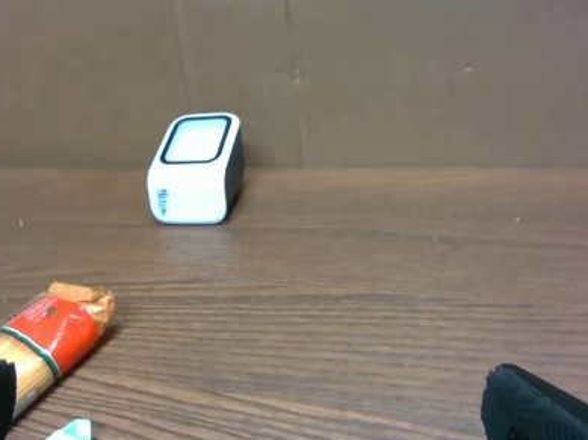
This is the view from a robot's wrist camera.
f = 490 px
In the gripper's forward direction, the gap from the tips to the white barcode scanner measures 41.4 centimetres.
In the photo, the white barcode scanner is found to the left of the gripper.
